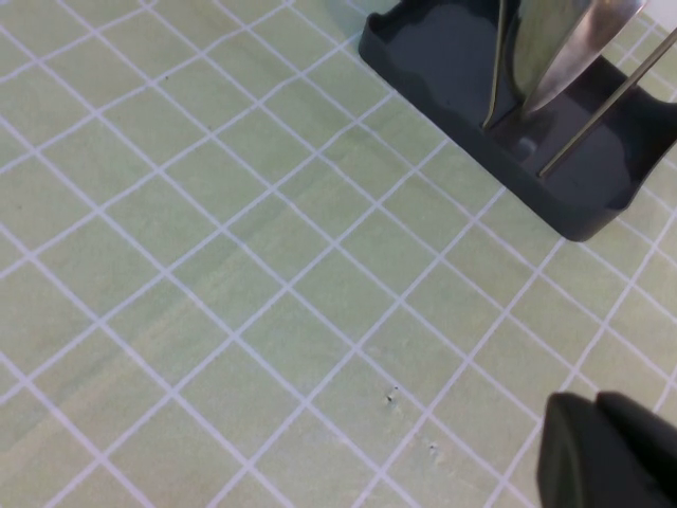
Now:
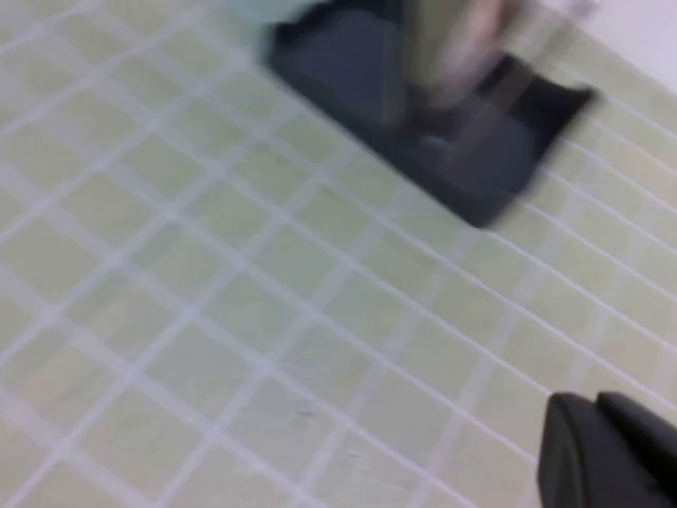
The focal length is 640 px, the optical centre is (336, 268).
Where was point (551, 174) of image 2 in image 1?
[650, 194]
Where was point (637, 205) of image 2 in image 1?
out of view
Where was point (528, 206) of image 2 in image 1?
[623, 224]
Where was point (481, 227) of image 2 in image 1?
[572, 239]
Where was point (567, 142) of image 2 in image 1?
[670, 162]
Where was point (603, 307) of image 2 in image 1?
out of view
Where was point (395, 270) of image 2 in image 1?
[483, 272]
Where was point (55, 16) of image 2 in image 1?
out of view
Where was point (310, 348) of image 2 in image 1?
[393, 338]
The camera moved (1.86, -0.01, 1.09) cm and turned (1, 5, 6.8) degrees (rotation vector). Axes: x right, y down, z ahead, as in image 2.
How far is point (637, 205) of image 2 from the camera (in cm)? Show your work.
In image 1: out of view, so can't triangulate
Depth ≈ 45.6 cm
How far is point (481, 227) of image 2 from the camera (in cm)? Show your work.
In image 1: (572, 239)
Lens distortion: small
With the camera's turn undone = (572, 239) rotated by (-1, -5, -6.8) degrees = (506, 227)
Disparity in x = 506 - 481 = 25 px
Pixels from centre = 506 - 336 = 170 px
Depth = (focal length · move right - pixels from centre · move ahead) / disparity = (640 · 1.86 - 170 · 1.09) / 25 = (1190.4 - 185.3) / 25 = 1005.1 / 25 = 40.2 cm
